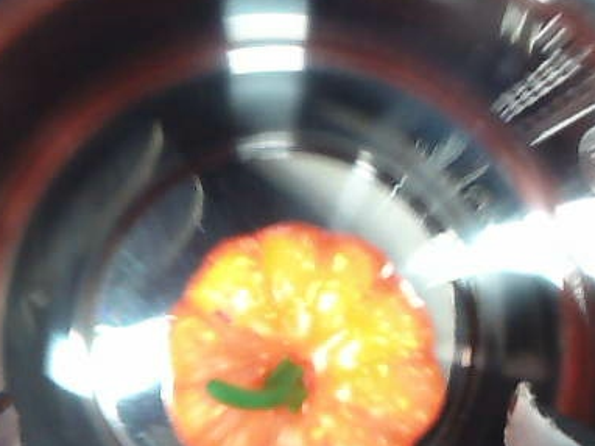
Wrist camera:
How far back from the lens is the pumpkin seen at (309, 367)? 17.1 cm
What's the distance from my viewpoint to the point at (226, 237)? 25.8 cm
Give me the range from the camera to the point at (419, 14). 21.1 cm
Tell me the distance between the camera and the point at (91, 100). 22.2 cm
